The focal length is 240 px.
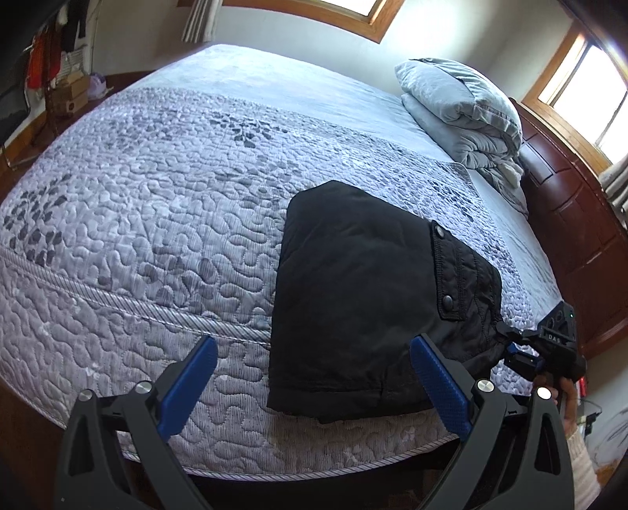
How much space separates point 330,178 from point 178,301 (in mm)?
333

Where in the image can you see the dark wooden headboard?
[573,219]

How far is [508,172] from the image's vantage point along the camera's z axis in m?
0.860

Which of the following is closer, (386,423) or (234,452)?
(234,452)

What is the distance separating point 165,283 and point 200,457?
0.581 ft

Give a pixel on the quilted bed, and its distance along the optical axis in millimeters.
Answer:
(156, 219), 249 millimeters

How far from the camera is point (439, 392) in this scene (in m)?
0.084

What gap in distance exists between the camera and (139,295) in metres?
0.200

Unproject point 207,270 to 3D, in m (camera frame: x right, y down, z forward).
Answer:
(-0.115, 0.004, 0.244)

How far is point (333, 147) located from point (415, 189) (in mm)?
226

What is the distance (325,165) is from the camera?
45.3cm

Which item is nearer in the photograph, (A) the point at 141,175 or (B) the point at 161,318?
(B) the point at 161,318

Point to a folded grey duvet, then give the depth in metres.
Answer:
[449,137], 0.841 metres

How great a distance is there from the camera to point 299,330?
0.192 meters

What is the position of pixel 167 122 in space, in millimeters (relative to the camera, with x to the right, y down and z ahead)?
(-308, -305, 371)

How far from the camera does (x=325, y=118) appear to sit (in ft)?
2.087

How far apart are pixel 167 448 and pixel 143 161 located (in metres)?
0.407

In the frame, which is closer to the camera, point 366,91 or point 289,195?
point 289,195

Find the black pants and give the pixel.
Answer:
[364, 309]

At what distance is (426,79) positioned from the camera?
85.3 cm

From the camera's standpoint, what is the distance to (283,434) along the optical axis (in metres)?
0.183
